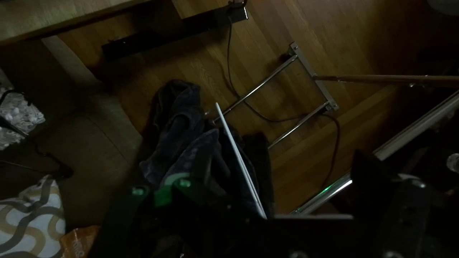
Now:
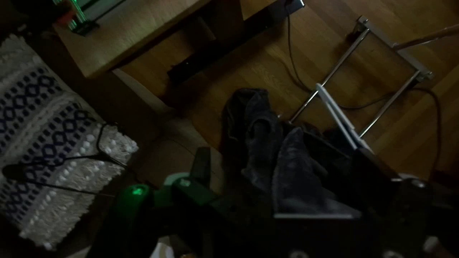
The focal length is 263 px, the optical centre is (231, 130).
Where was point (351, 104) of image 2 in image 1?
[272, 116]
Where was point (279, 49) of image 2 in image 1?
[220, 51]
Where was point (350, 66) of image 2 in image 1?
[277, 83]
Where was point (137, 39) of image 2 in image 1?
[53, 21]
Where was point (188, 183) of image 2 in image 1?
on the gripper
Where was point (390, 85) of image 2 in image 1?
[306, 107]
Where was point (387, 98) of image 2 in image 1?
[301, 117]
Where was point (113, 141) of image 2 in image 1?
[16, 109]
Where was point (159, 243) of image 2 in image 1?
[52, 216]
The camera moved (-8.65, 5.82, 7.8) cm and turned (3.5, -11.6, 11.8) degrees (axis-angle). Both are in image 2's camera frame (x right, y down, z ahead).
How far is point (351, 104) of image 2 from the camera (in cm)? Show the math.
In image 1: (272, 116)
Lens distortion: small
Without the rotation = (272, 116) rotated by (-3.5, 11.6, -11.8) degrees = (326, 118)
Shift in x = 326 - 351 = -25 px
Pixels from centre = 326 - 231 = 95 px
Depth = (focal length × move right - pixels from centre × move ahead) / shift = (263 × (-8.65) - 95 × 7.8) / (-25) = (-2274.95 - 741) / (-25) = -3015.95 / (-25) = 120.6 cm
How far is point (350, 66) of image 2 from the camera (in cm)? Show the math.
In image 1: (277, 83)
Lens distortion: small
Without the rotation = (277, 83) rotated by (-3.5, 11.6, -11.8) degrees = (324, 83)
Shift in x = 324 - 350 = -26 px
Pixels from centre = 324 - 231 = 93 px
Depth = (focal length × move right - pixels from centre × move ahead) / shift = (263 × (-8.65) - 93 × 7.8) / (-26) = (-2274.95 - 725.4) / (-26) = -3000.35 / (-26) = 115.4 cm
